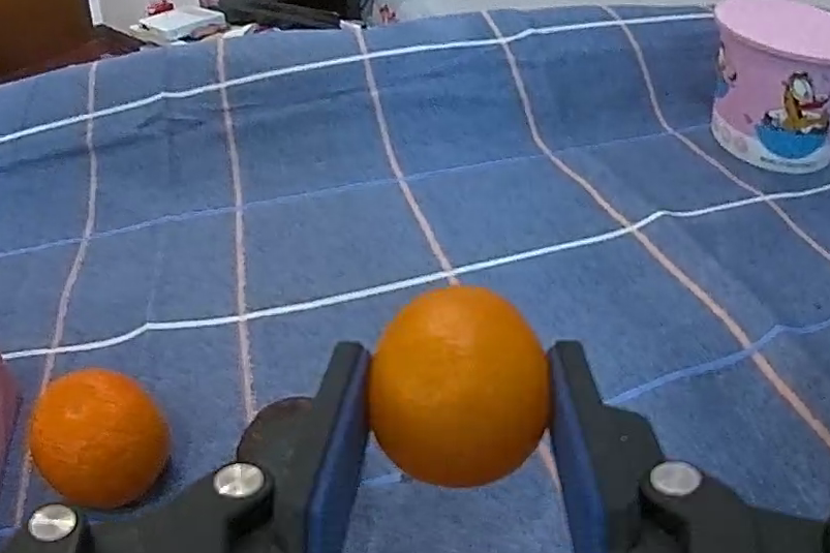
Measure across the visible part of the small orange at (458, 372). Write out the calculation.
True size ~ 3.7 cm
Opposite edges: (458, 286), (458, 486)
Size in pixels = 486 - 286 = 200 px
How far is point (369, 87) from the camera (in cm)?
36.9
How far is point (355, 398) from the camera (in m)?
0.10
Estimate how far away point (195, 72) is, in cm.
35.9
